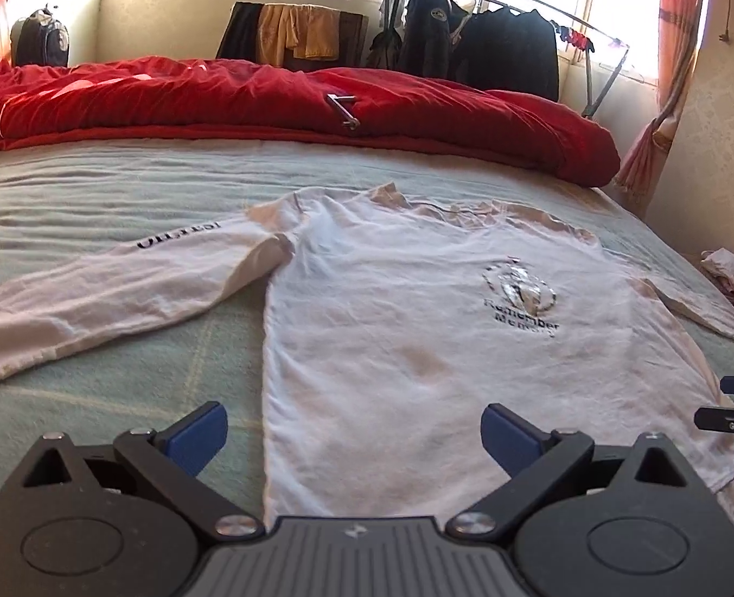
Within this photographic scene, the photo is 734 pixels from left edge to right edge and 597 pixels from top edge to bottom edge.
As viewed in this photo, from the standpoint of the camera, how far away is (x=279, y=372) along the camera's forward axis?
24.1cm

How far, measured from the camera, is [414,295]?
1.093 ft

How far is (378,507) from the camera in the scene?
17.8cm

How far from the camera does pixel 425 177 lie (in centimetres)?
65.7

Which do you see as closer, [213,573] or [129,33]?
[213,573]

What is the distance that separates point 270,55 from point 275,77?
96.6 centimetres

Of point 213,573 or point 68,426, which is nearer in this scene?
point 213,573

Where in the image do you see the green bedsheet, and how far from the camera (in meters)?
(89, 189), 0.436 meters

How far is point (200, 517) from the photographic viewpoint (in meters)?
0.059

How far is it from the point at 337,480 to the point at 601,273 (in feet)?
1.407

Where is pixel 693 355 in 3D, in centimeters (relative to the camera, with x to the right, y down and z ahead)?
(37.5, 6.2, 34.7)

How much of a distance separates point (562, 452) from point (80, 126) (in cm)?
94.1

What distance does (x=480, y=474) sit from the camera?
202mm

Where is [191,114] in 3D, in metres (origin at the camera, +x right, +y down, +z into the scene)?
(-0.346, -0.368, 0.691)

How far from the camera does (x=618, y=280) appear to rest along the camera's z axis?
44.1 centimetres

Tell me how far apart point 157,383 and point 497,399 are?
0.708 ft

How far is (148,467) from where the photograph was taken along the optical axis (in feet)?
0.238

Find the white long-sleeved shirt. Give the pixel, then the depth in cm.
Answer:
[414,336], 29.1 cm

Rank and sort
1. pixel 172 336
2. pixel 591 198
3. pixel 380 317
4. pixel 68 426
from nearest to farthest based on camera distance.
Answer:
1. pixel 68 426
2. pixel 172 336
3. pixel 380 317
4. pixel 591 198
